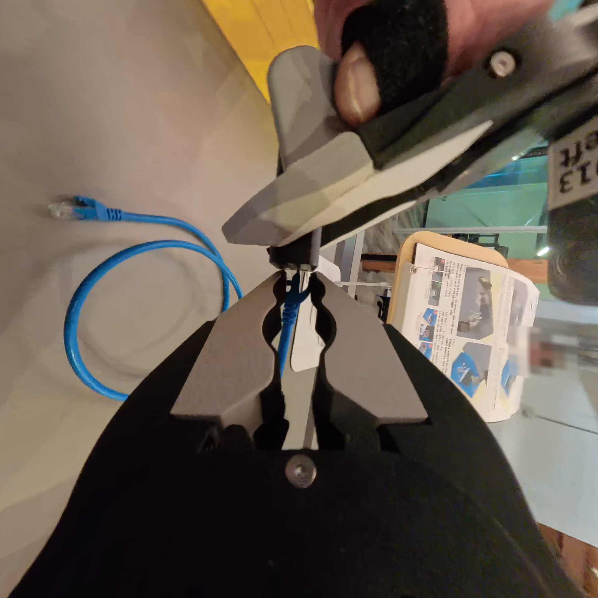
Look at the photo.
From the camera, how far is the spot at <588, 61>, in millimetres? 67 millimetres
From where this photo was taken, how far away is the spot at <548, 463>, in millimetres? 3372 millimetres
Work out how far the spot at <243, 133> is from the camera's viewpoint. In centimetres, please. 29.5 centimetres
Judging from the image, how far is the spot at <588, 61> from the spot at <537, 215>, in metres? 5.717 metres
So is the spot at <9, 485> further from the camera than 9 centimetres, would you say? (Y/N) Y
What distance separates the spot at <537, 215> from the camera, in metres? 4.110 metres
